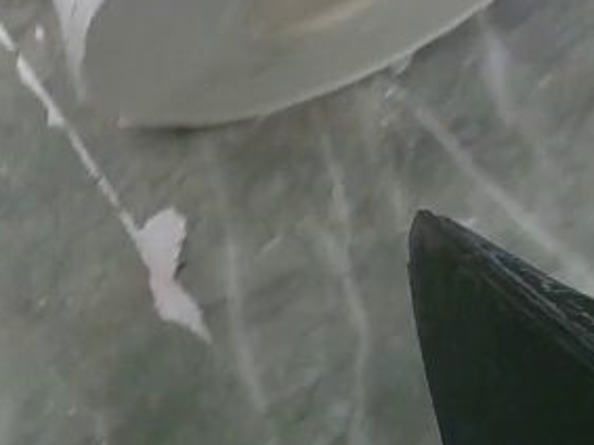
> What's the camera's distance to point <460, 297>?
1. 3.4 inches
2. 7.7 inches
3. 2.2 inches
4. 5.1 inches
4
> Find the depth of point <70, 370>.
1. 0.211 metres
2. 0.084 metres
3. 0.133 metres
1
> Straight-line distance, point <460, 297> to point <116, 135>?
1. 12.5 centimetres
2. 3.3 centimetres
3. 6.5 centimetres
1
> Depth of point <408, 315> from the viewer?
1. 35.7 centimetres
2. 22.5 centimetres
2
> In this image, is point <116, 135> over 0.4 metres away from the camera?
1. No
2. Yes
1
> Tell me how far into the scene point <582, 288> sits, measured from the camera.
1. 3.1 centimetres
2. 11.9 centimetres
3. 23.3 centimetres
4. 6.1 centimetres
3
